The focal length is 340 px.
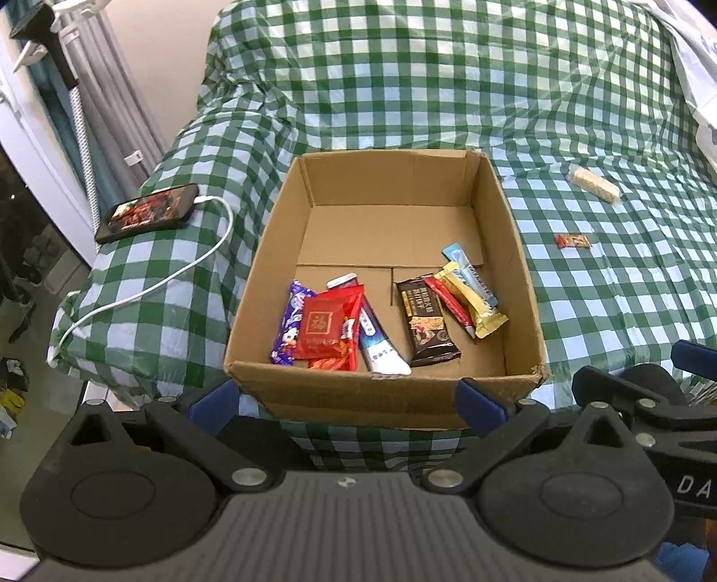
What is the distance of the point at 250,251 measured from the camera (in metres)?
0.50

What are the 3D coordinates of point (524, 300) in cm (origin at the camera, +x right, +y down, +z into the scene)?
(16.8, 0.1, 29.0)

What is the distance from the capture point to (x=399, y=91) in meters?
0.62

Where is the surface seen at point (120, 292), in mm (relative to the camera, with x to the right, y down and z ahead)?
(-252, -7, 305)

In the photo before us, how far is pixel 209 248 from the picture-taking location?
1.265 feet

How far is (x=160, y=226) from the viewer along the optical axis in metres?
0.36

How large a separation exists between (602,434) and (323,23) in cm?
78.3

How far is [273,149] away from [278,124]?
65mm

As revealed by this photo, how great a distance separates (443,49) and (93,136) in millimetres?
859

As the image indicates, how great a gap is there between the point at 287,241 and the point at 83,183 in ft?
2.48

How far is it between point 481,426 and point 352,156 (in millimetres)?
434

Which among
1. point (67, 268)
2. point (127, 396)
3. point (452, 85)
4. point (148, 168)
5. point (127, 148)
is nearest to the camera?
point (127, 396)

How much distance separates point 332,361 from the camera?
36.0 cm

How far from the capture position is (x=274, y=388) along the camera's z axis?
0.30 meters

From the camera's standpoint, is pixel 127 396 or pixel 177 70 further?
pixel 177 70

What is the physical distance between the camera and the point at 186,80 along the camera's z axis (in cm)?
75.4

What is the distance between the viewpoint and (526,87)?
56.3cm

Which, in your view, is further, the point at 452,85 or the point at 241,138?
the point at 452,85

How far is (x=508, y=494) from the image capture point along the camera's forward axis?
0.164ft

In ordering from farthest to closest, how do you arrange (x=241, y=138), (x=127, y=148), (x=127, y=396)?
(x=127, y=148) > (x=241, y=138) > (x=127, y=396)

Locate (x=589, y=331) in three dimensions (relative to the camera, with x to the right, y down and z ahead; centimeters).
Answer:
(32.0, 4.3, 35.9)

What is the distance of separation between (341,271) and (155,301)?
9.63 inches

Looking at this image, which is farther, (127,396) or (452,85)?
(452,85)
